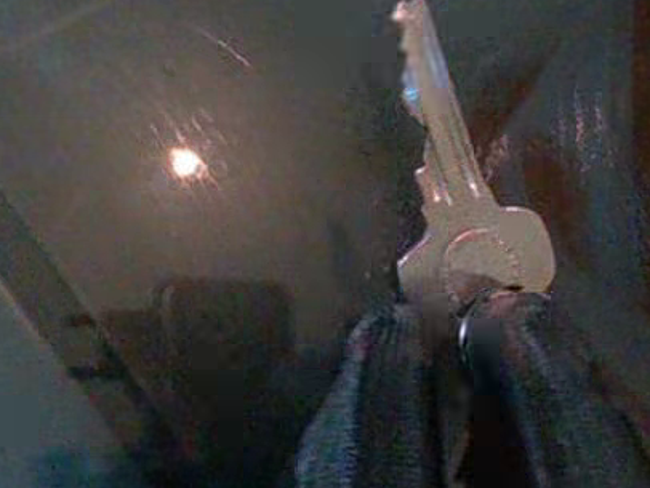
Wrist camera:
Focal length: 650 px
Operator: Find the distance between the point at (x=282, y=0) and the camera. Measure in inches.
Robot: Roughly 4.9in from the viewpoint.
Operator: Which object lies further away from the lens, the point at (x=513, y=389) or the point at (x=124, y=261)?
Robot: The point at (x=124, y=261) is deeper.
Operator: How much distance lies between the point at (x=402, y=384) and the point at (x=282, y=0), point to point (inches)?
Robot: I'd say 3.2in.
